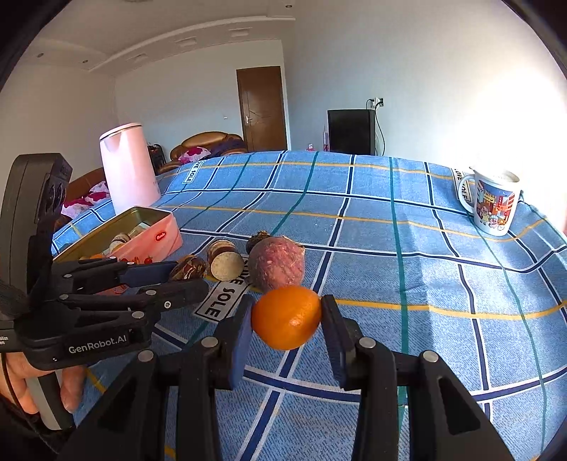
real distance the spot at pixel [244, 255] to the kettle at [127, 166] ... 39.3 cm
the spot at pixel [197, 172] camera range ... 50.1 cm
Distance (the spot at pixel [237, 72], the spot at pixel [283, 145]) ... 188.2 cm
the kettle at [127, 166] observed depth ... 37.8 cm
the spot at pixel [283, 145] or the spot at pixel [438, 254] farther away ... the spot at pixel [283, 145]
the spot at pixel [271, 218] camera depth ... 31.4 cm
deeper of the spot at pixel [237, 72] and the spot at pixel [394, 198] ... the spot at pixel [237, 72]
the spot at pixel [244, 255] depth from viewpoint ... 24.4 cm
